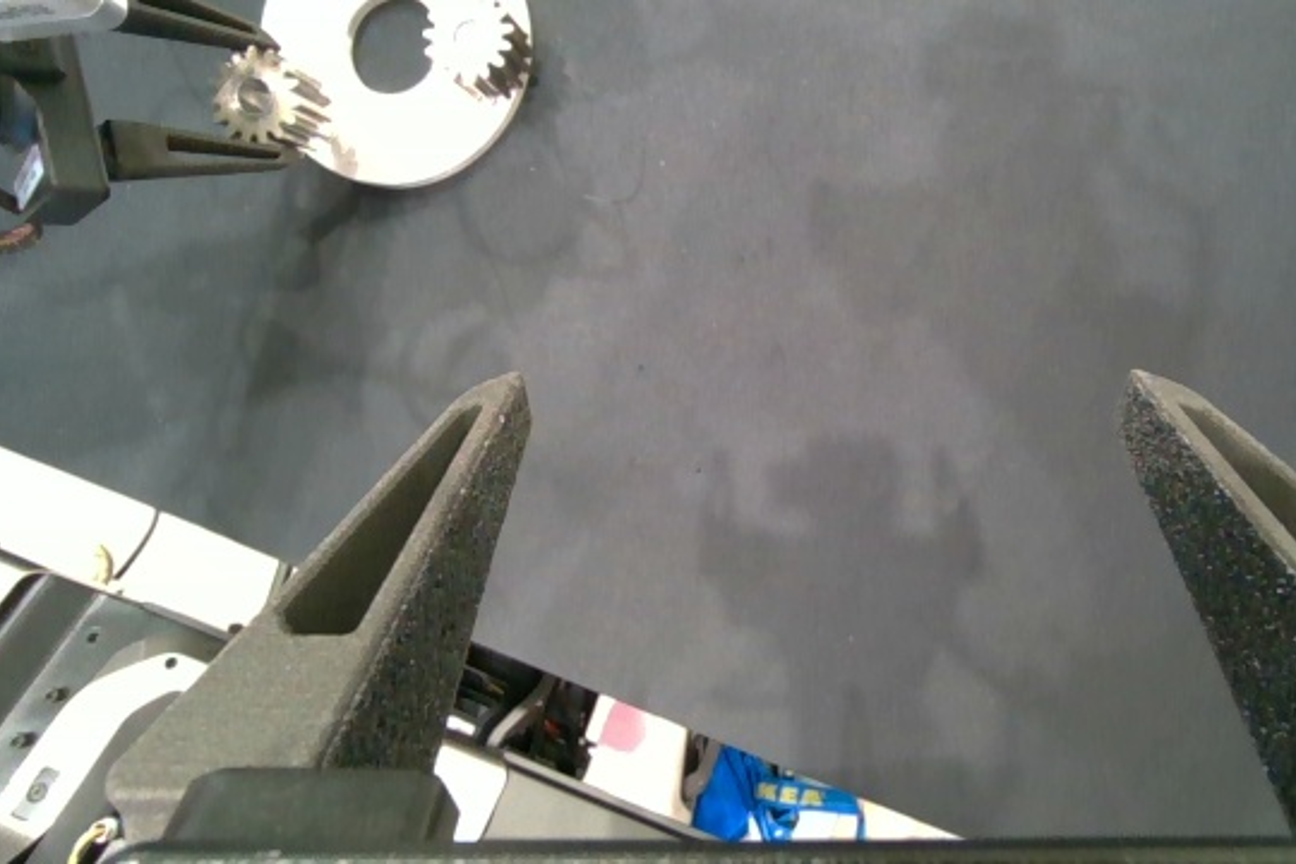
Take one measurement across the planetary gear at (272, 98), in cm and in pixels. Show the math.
Actual size ≈ 3.8 cm
Edge pixels: (266, 141), (278, 56)
Size in the image = √((278 − 266)² + (141 − 56)²) = 86 px
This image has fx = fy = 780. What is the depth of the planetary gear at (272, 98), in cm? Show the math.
Distance from the camera = focal length × actual size / size in the image = 780 × 3.8 / 86 = 34.5 cm
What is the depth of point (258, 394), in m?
0.401
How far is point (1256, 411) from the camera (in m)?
0.353
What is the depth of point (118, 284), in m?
0.407
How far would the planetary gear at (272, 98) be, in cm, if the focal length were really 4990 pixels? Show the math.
Distance from the camera = focal length × actual size / size in the image = 4990 × 3.8 / 86 = 220.5 cm
